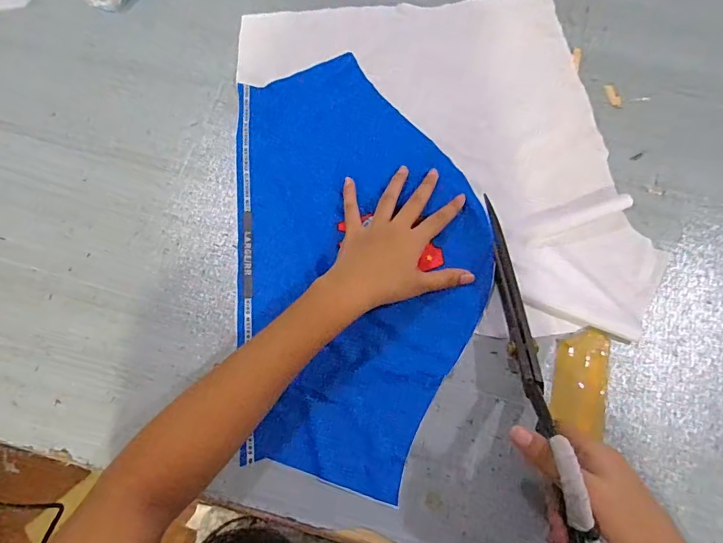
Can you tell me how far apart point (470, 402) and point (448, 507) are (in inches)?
3.34

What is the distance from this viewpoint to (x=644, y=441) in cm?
39.0

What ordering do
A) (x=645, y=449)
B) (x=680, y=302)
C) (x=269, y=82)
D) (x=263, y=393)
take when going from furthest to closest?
(x=269, y=82), (x=680, y=302), (x=645, y=449), (x=263, y=393)

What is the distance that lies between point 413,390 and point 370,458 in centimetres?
6.7

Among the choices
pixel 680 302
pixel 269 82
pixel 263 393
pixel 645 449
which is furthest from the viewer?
pixel 269 82

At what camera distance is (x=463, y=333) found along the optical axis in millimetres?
407

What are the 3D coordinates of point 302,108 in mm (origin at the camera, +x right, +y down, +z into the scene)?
(-64, -174, 480)

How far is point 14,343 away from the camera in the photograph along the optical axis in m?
0.398

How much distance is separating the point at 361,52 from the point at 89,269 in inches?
14.22

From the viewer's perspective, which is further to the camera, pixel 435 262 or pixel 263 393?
pixel 435 262

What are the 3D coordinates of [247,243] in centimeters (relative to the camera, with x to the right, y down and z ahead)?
(-10.9, -2.7, 42.8)

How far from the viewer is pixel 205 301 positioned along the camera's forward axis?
41.3 centimetres

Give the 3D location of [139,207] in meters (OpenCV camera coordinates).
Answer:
(-0.216, -0.062, 0.438)

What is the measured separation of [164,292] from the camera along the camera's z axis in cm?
41.4

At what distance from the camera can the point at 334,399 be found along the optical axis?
38.9 cm

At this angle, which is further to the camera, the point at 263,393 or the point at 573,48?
the point at 573,48

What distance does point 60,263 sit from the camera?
0.416m

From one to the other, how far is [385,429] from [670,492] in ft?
0.796

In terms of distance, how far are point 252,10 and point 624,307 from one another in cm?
50.6

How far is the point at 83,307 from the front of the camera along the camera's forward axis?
1.342 feet

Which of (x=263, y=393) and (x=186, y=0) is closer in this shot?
(x=263, y=393)

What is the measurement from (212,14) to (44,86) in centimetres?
19.5

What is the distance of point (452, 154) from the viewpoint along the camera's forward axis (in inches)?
18.43
